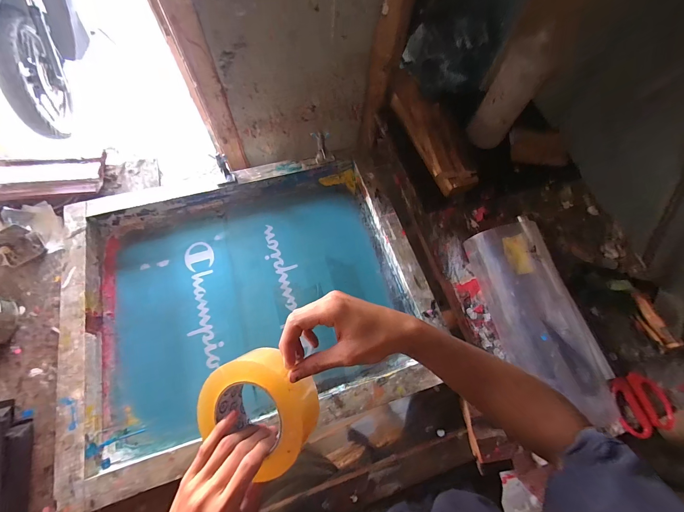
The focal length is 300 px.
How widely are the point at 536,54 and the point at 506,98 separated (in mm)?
73

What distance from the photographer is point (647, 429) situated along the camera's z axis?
45.8 centimetres

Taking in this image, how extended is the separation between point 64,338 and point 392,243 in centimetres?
53.4

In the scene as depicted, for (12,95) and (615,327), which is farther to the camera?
(12,95)

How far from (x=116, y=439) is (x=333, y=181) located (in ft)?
1.838

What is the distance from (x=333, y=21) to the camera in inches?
19.76

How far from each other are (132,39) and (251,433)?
236.2 centimetres

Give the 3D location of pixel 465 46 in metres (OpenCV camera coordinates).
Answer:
(0.431, -0.736, 1.037)

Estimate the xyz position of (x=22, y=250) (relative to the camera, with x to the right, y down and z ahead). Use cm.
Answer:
(-56.6, -0.9, 52.5)

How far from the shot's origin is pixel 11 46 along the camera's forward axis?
1033 millimetres

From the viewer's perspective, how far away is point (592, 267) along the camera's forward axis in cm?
56.6

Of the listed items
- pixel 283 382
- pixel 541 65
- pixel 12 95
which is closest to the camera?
pixel 283 382

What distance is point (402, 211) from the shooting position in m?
0.628

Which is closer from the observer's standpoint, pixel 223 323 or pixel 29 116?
pixel 223 323

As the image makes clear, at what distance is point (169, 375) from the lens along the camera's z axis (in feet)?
1.526

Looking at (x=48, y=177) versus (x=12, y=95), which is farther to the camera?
(x=12, y=95)

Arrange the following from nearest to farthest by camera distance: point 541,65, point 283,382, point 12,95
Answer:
point 283,382 → point 541,65 → point 12,95

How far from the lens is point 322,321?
295 mm

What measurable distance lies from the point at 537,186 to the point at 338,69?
19.30 inches

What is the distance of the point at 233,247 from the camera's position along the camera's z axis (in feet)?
1.835

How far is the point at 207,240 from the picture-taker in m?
0.562

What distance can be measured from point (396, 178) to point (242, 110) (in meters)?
0.350

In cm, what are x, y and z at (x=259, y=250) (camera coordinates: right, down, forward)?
(-15.5, -1.1, 55.8)
